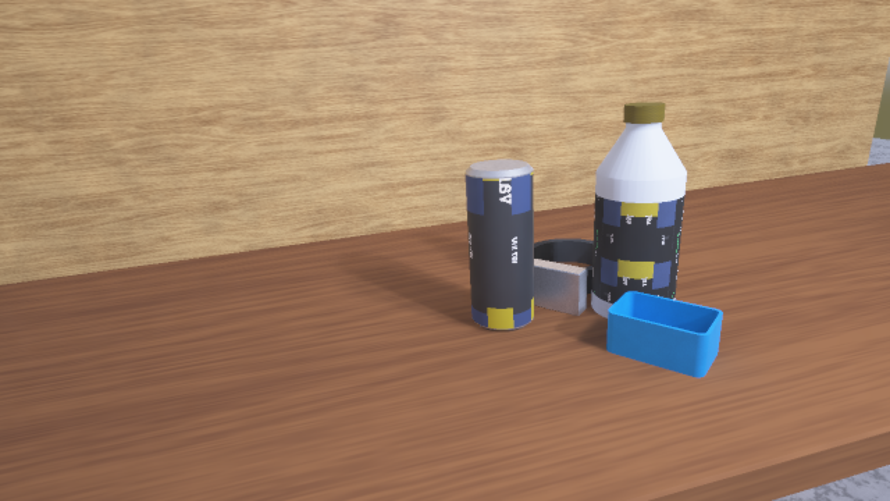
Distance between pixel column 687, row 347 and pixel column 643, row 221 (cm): 10.0 cm
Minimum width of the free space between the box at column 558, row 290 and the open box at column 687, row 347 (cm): 4.0 cm
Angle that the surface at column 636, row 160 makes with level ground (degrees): 58°
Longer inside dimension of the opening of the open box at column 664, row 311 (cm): 6.5 cm
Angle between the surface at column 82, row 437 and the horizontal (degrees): 0°
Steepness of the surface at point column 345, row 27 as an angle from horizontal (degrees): 90°
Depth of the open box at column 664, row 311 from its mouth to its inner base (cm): 3.0 cm
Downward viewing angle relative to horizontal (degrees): 20°
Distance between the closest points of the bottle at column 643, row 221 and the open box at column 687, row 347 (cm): 0.7 cm
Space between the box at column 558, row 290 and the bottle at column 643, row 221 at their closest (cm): 0.6 cm
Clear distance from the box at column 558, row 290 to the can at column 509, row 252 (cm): 1.0 cm
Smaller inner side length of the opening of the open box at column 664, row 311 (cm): 4.1 cm
